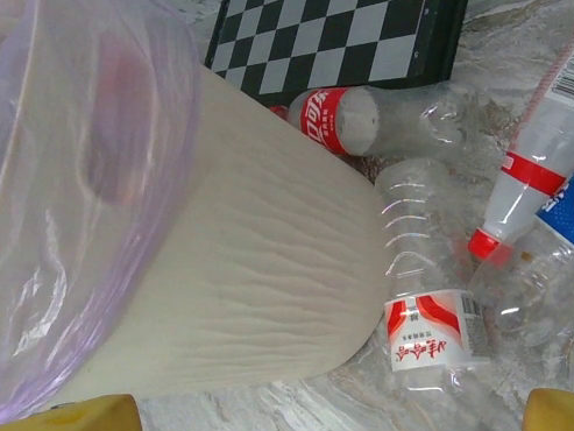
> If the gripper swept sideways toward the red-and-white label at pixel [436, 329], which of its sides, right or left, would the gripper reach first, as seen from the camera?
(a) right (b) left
b
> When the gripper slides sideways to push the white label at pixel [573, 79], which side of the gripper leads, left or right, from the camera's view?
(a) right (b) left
a
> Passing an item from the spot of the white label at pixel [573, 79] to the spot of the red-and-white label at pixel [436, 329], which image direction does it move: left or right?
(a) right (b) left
b
